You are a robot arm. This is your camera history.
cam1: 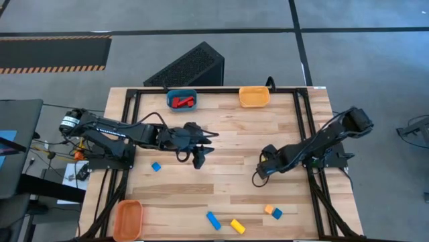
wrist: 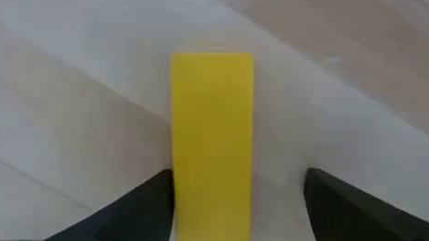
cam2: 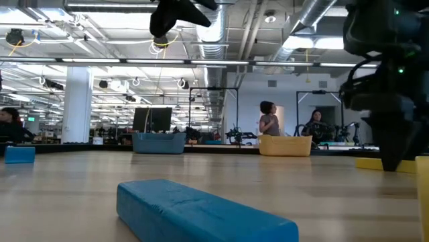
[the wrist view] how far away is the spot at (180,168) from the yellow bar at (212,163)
10 millimetres

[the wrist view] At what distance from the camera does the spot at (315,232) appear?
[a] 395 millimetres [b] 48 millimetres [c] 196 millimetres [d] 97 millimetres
d

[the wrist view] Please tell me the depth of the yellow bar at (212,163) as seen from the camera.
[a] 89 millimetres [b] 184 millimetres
a

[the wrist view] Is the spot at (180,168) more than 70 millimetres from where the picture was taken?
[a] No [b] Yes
b

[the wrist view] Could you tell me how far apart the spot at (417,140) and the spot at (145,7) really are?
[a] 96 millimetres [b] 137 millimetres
a

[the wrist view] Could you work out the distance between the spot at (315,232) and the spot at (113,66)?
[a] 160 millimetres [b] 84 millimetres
b

